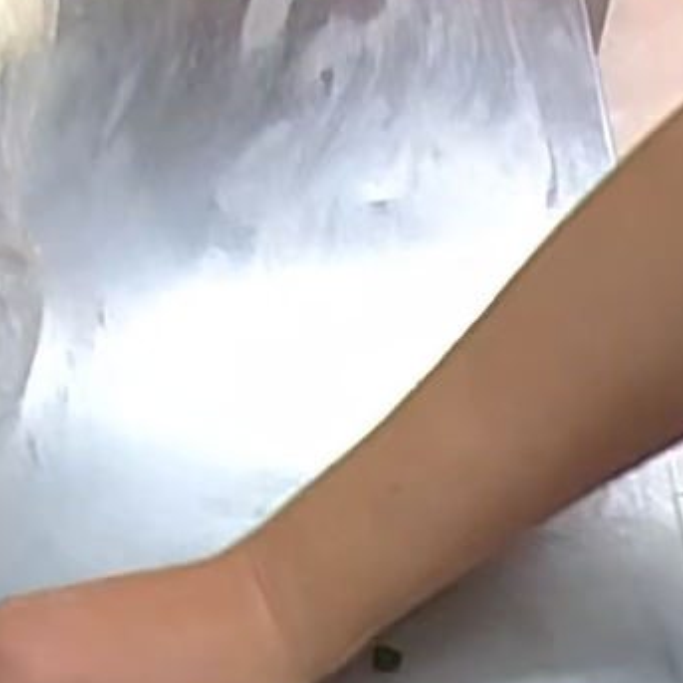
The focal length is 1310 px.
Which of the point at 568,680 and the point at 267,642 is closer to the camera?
the point at 267,642

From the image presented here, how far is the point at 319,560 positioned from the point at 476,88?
0.23 metres

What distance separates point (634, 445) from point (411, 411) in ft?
0.21

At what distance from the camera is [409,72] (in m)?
0.52

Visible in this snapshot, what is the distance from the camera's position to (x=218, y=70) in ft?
1.71

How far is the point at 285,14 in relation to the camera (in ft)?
1.75

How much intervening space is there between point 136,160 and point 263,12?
87 mm

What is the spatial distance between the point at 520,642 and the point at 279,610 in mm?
96

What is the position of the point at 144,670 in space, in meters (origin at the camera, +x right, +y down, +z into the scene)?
(-0.052, 0.085, 0.356)

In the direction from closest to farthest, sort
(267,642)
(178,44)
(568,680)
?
(267,642), (568,680), (178,44)

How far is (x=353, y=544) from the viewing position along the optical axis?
0.37 m

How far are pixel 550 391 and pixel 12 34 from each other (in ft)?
0.89

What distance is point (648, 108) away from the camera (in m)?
1.61

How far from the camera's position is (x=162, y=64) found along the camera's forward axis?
1.715 feet

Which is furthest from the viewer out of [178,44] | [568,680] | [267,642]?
[178,44]

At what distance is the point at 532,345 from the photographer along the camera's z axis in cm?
36.1

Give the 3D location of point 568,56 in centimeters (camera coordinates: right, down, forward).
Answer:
(9.3, -11.6, 52.7)

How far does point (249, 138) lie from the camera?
513 mm

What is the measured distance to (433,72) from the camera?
0.52 meters

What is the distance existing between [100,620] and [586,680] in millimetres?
150

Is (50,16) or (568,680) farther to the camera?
(50,16)

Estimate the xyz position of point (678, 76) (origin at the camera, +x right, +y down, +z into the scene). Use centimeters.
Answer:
(42.3, -33.3, 163.2)

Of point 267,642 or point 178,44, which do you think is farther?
point 178,44
